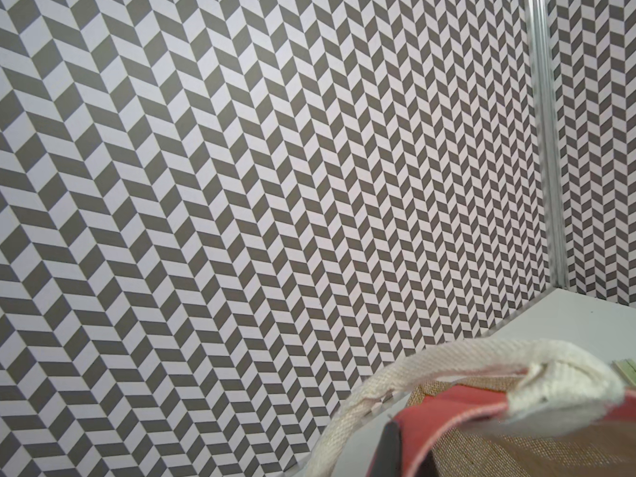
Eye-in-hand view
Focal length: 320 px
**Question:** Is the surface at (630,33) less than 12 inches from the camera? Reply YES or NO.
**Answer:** NO

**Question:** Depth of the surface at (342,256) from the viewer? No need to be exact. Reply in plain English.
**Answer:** It's roughly 21 inches from the lens.

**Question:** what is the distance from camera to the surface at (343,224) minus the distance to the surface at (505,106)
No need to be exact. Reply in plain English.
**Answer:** Just about -3 inches.

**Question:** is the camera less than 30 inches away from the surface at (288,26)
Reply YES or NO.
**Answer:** YES

